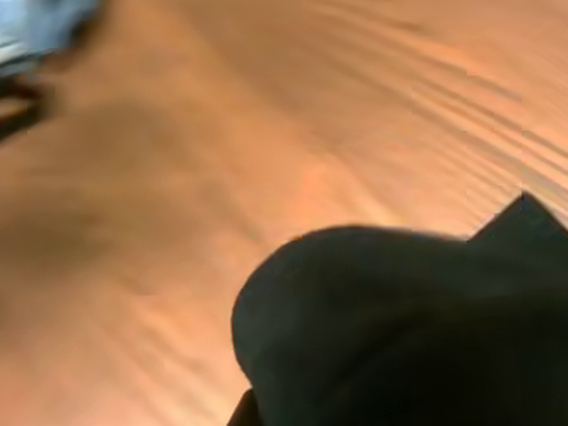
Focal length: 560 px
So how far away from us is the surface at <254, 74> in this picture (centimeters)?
I'd say 43.9 centimeters.
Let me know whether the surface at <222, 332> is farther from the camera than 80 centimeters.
No
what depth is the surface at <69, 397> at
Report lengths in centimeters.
40.7 centimeters from the camera.
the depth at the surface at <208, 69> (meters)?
The camera is 0.453 meters from the surface at <208, 69>.
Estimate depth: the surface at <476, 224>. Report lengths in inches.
Maybe 14.1 inches.
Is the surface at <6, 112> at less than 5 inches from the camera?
No
